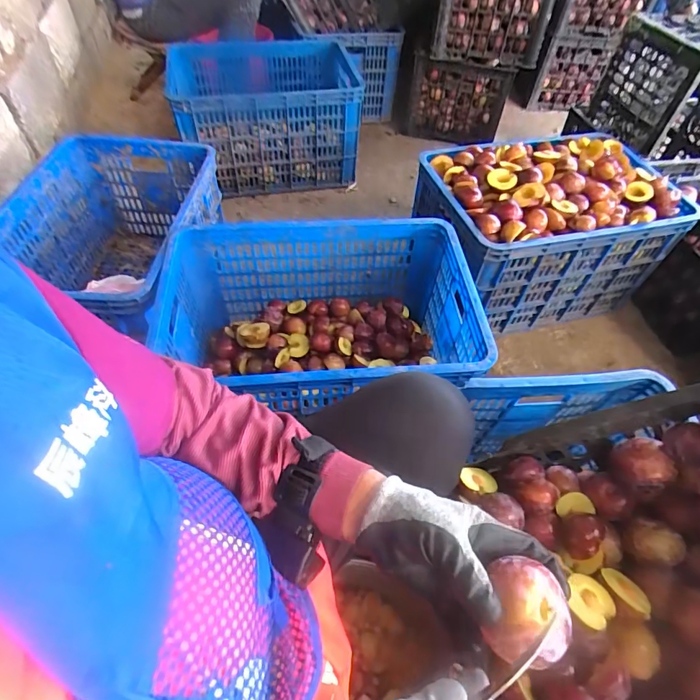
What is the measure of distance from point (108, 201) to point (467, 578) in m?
1.205

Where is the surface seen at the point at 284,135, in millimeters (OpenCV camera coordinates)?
(-188, -620, 1280)

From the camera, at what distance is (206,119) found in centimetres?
114.7

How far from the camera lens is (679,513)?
18.82 inches

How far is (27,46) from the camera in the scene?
3.613ft

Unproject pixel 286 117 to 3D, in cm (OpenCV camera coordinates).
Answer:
(-17.6, -64.0, 122.0)

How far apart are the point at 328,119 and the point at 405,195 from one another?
335 millimetres

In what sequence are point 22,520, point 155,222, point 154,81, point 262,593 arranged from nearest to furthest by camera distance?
point 22,520 < point 262,593 < point 155,222 < point 154,81

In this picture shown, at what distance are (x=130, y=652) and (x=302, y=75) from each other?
60.39 inches

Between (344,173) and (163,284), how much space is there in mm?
865

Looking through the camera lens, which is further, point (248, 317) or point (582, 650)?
point (248, 317)

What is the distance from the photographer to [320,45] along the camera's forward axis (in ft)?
4.367

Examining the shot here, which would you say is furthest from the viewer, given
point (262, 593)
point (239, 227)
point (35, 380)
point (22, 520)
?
point (239, 227)

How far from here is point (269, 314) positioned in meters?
1.006

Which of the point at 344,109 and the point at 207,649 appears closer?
the point at 207,649

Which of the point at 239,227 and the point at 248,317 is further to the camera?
the point at 248,317

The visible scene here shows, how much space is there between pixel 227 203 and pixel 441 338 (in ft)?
2.548

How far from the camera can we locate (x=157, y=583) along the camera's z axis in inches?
9.01

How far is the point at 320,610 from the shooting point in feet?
1.408

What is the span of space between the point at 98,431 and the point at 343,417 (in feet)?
1.083

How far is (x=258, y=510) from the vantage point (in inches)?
14.53

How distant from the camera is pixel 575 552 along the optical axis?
474 millimetres

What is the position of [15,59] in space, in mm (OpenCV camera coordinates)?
(-801, -696, 1060)
